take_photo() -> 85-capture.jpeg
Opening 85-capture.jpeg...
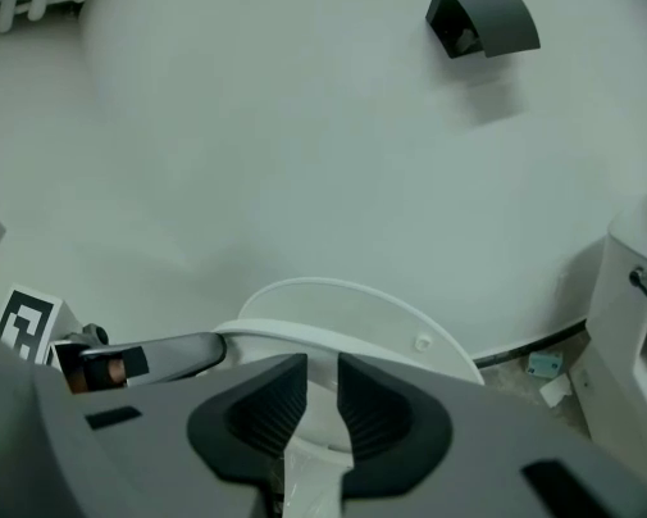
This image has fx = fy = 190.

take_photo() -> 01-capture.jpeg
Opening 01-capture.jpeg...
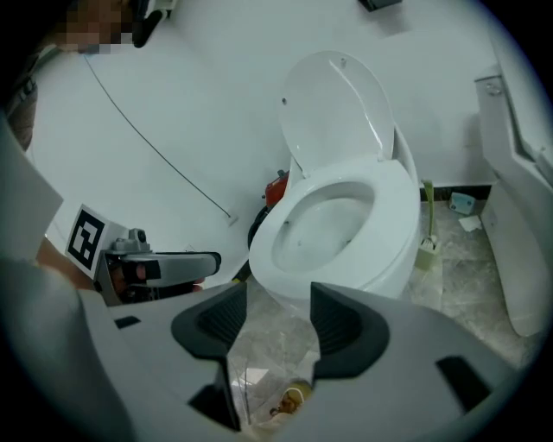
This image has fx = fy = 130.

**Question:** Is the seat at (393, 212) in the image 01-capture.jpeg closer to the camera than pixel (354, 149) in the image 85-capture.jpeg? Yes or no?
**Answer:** yes

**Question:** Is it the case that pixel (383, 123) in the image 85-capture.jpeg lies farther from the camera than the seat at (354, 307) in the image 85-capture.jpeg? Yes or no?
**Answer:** yes

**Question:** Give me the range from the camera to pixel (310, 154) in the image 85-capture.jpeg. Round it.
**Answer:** 39 centimeters

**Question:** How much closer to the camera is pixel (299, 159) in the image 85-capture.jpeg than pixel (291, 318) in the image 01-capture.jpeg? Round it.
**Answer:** 7 centimeters

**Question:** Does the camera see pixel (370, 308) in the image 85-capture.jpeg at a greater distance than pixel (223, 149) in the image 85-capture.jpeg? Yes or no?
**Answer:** no

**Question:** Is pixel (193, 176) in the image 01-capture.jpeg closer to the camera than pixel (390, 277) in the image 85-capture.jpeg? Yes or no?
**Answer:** no

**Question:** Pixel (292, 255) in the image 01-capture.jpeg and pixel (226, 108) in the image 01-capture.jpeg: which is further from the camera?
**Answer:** pixel (226, 108) in the image 01-capture.jpeg

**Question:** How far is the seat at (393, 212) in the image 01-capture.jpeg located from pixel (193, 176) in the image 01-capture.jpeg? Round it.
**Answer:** 87 centimeters

